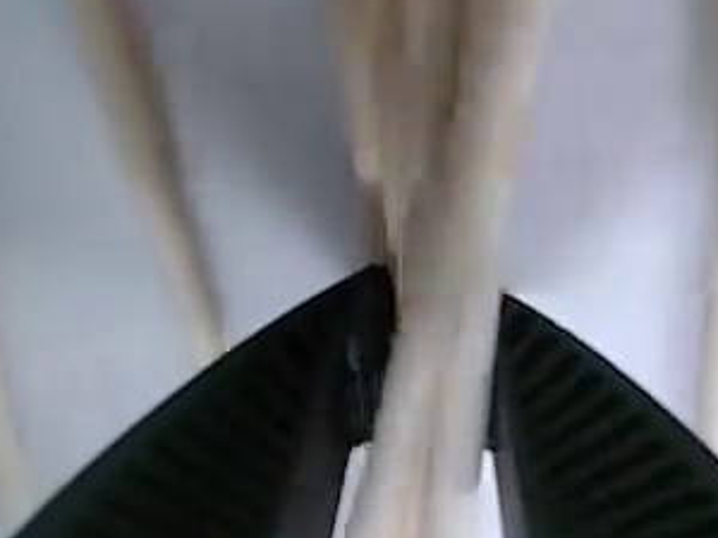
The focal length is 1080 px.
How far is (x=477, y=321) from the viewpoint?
0.407 feet

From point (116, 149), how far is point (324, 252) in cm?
2.5

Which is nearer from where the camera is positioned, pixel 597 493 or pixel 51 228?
pixel 597 493

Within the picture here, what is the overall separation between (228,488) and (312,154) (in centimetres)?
3.8

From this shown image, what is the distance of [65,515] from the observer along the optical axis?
0.097 m

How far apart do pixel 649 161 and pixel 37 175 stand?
0.068 m

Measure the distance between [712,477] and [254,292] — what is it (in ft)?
0.188

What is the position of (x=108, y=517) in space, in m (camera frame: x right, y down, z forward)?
(-0.021, 0.021, 0.097)

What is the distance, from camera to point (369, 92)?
0.114 metres

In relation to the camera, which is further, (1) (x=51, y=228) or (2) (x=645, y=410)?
(1) (x=51, y=228)

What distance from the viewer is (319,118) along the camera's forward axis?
11.7 centimetres

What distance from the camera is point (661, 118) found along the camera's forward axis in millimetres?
111

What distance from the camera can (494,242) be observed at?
12.0cm

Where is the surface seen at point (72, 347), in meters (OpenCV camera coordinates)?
(-0.034, 0.009, 0.137)

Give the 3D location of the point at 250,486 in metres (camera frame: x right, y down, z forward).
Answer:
(-0.010, 0.019, 0.100)

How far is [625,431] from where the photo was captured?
104 millimetres

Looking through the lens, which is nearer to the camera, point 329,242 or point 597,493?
point 597,493

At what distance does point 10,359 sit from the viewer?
14.0 centimetres

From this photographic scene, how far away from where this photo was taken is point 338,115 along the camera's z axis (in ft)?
0.381

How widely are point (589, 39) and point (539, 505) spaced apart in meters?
0.046

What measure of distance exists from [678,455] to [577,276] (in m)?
0.029
